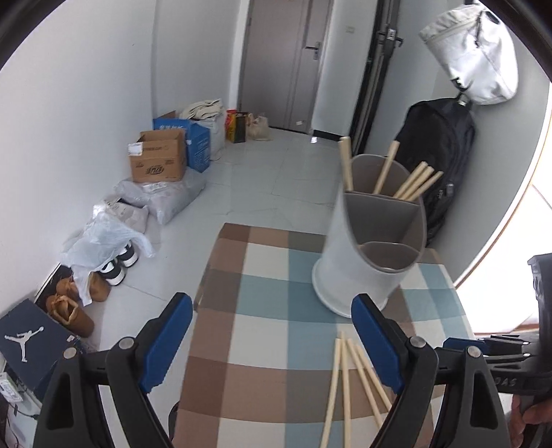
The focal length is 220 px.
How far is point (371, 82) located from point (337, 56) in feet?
1.687

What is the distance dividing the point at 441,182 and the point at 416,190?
0.257 meters

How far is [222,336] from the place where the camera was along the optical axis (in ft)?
0.720

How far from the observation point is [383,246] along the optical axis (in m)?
0.215

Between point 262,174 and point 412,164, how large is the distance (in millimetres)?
1066

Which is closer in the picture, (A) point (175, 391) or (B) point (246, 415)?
(B) point (246, 415)

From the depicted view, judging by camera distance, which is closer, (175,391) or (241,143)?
(175,391)

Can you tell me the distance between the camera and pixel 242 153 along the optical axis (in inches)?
65.43

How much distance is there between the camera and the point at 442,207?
1.406ft

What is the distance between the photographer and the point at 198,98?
151.8cm

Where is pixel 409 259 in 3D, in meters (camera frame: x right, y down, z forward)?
(0.146, 0.036, 0.211)

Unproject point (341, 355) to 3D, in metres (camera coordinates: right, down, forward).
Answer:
(0.077, 0.151, 0.218)

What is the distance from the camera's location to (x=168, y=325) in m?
0.077

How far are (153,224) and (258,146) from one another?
3.898 ft

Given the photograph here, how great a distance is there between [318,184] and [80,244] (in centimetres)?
134.1

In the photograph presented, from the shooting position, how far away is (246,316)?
9.62 inches

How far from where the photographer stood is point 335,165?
5.764ft

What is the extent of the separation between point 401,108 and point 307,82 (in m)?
1.513

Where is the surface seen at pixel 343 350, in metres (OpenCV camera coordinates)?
(0.080, 0.146, 0.222)

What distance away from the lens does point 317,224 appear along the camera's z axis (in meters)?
1.098

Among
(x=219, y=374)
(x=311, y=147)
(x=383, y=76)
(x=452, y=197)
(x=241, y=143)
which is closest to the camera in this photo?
(x=219, y=374)

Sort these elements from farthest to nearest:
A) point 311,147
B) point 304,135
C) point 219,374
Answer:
point 304,135, point 311,147, point 219,374

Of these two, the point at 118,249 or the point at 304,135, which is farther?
the point at 304,135
